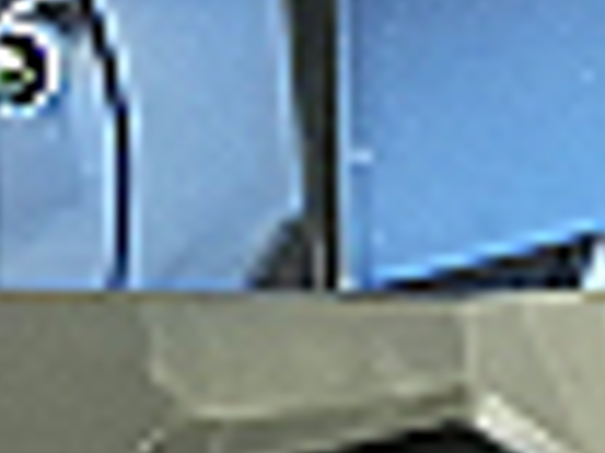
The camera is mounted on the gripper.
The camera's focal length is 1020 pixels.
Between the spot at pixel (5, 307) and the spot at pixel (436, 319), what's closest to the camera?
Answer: The spot at pixel (5, 307).
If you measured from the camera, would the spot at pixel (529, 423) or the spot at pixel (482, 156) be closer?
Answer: The spot at pixel (529, 423).
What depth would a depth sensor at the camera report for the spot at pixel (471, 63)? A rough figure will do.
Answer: About 506 mm.
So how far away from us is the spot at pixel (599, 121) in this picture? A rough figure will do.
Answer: About 457 mm.
